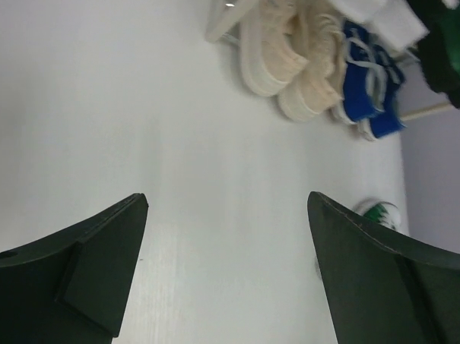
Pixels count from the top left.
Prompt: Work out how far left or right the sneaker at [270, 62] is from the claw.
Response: right 6.1 centimetres

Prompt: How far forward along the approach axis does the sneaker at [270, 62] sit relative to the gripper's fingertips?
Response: ~29.7 centimetres

